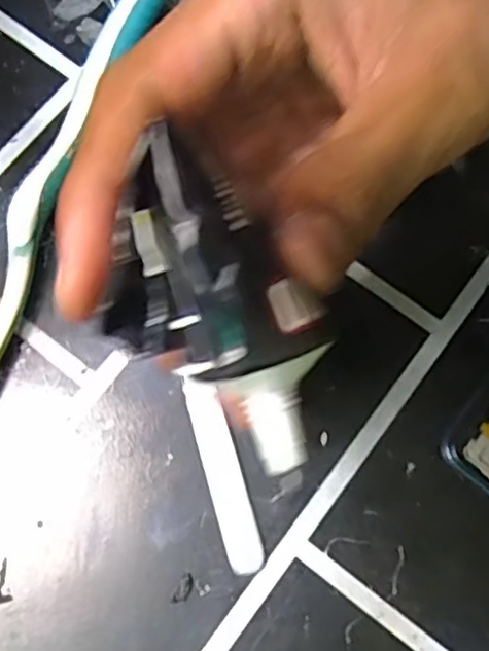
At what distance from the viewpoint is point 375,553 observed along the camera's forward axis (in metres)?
0.184

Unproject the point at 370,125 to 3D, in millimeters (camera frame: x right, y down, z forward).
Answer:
(25, -41, 138)

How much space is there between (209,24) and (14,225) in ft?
0.290

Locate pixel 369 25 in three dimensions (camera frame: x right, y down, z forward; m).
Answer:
(0.026, -0.063, 0.142)

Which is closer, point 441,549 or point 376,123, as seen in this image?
point 376,123

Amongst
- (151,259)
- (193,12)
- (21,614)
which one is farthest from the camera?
(21,614)

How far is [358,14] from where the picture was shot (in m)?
0.141

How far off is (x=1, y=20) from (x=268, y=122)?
4.63 inches

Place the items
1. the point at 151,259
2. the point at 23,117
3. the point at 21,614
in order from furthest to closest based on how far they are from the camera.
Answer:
the point at 23,117 → the point at 21,614 → the point at 151,259

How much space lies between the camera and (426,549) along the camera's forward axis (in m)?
0.185

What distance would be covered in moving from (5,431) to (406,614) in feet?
0.399

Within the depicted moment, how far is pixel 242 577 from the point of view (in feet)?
0.591

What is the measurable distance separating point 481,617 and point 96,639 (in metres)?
0.103

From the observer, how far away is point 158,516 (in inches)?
7.25

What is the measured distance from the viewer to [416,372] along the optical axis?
0.199 metres

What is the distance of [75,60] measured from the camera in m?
0.220

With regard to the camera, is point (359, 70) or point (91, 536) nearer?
point (359, 70)

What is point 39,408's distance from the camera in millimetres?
189

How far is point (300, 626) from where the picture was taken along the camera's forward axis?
0.587 feet

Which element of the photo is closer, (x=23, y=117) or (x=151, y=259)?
(x=151, y=259)

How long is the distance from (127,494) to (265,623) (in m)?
0.051

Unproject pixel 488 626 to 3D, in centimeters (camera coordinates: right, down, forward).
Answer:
(6.5, 8.1, 18.2)
